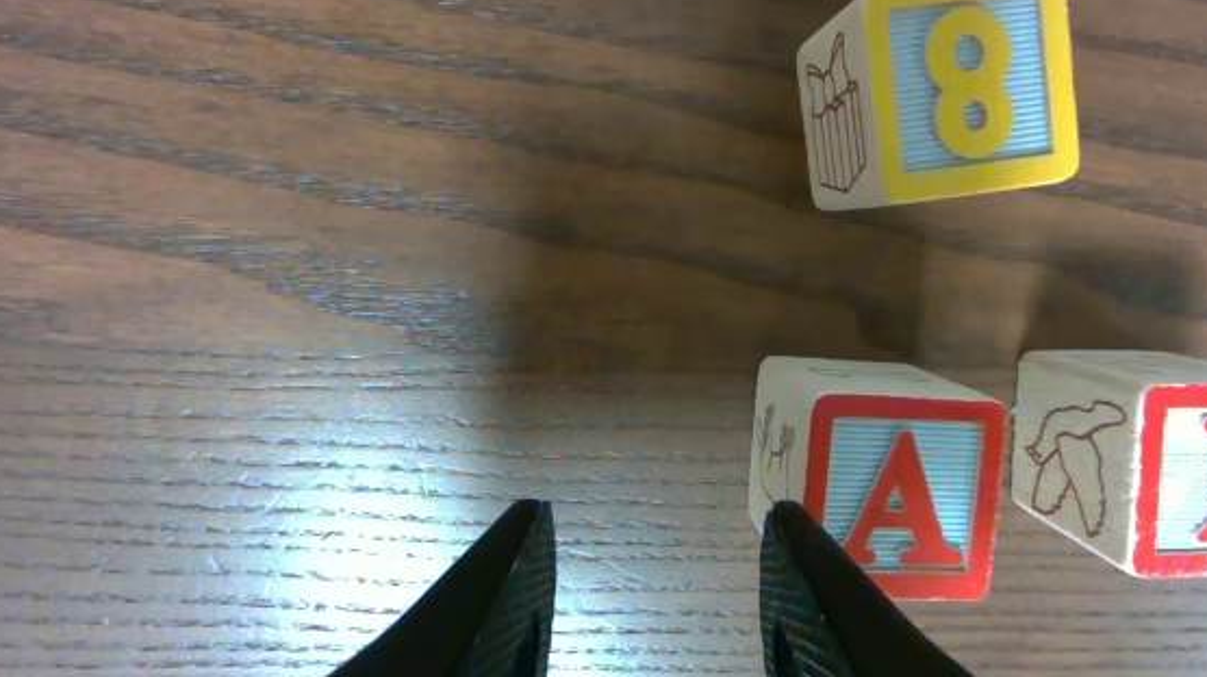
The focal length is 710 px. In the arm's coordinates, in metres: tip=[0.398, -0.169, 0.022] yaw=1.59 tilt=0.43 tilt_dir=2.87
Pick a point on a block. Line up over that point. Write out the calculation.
Block: pixel (1164, 439)
Spot straight below the gripper: (624, 468)
Offset right in the image ~ 0.076 m
Offset up in the image ~ 0.011 m
Image right, in the arm's axes = (cos(yaw), sin(yaw)) = (cos(1.59), sin(1.59)) = (-0.019, 1.000)
Image up, in the arm's axes = (-sin(yaw), cos(yaw)) = (-1.000, -0.019)
Move = offset right * image right + offset up * image up = 0.076 * (-0.019, 1.000) + 0.011 * (-1.000, -0.019) = (-0.012, 0.076) m
Goal = tip + move = (0.398, -0.169) + (-0.012, 0.076) = (0.386, -0.093) m
Length of the move = sqrt((-0.012)**2 + 0.076**2) = 0.077 m
Lined up already (within 0.02 m)? 0.077 >= 0.02, so no
